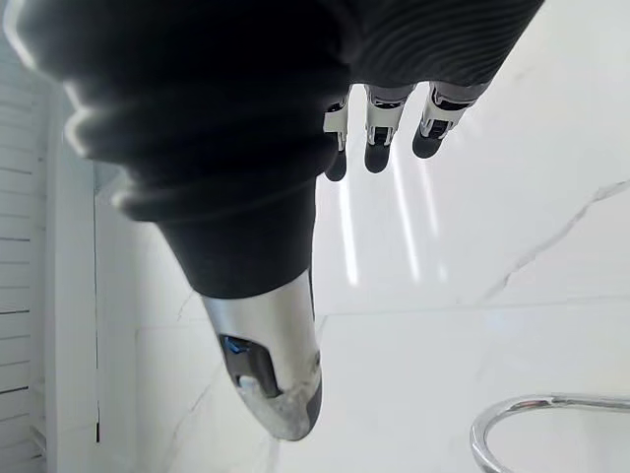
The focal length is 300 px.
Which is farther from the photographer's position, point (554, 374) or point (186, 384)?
point (186, 384)

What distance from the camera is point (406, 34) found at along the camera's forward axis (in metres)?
0.06

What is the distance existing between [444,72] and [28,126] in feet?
6.49

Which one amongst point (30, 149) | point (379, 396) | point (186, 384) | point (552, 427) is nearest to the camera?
point (552, 427)

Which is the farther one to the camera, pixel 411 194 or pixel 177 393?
pixel 177 393

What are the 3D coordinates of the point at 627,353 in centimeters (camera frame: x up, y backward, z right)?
(-15.1, -41.9, 46.4)

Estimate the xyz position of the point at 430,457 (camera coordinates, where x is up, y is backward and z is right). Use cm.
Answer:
(-39.5, -56.2, 23.3)

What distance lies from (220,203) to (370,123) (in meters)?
0.14

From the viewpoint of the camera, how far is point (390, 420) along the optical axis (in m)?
0.61

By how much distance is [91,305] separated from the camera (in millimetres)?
1288

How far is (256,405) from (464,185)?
0.58 metres

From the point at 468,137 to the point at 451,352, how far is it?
1.309ft

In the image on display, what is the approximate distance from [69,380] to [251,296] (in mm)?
1587

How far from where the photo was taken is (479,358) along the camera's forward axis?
20.65 inches

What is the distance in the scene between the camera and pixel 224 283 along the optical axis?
0.197ft

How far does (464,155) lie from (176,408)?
1140mm

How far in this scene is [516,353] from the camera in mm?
496

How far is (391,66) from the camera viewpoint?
0.227 ft

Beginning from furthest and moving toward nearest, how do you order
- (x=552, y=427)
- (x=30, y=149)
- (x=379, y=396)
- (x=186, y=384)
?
(x=30, y=149), (x=186, y=384), (x=379, y=396), (x=552, y=427)

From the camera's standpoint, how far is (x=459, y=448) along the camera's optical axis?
53.4cm

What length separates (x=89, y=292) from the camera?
4.228ft

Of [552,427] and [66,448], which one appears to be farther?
[66,448]

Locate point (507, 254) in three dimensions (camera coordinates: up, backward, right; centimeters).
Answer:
(-1.0, -51.0, 34.3)
